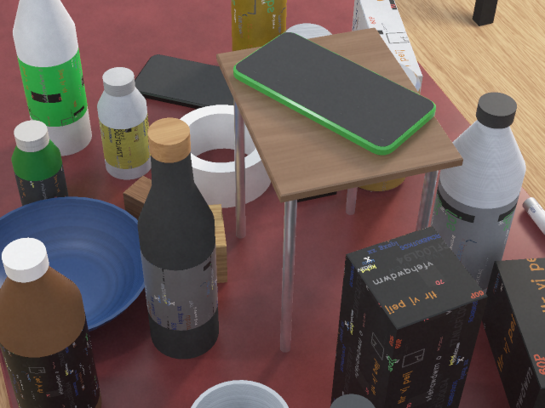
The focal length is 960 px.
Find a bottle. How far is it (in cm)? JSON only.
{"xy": [178, 248], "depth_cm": 72.8}
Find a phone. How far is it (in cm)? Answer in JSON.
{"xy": [335, 93], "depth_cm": 74.7}
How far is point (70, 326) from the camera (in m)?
0.687
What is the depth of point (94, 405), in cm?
76.8
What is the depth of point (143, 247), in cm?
74.5
